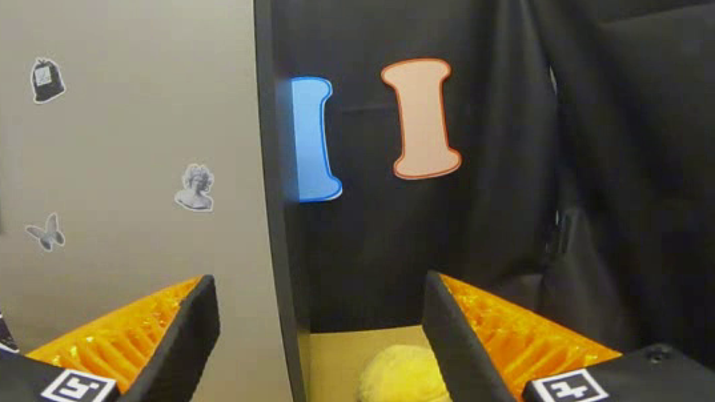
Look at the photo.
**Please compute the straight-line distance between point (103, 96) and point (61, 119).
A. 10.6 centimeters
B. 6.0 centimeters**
B.

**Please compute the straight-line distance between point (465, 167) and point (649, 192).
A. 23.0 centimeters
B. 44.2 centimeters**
B.

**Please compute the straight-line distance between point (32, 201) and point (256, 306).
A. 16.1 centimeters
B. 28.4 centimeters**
B.

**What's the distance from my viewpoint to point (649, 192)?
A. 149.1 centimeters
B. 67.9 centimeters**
B.

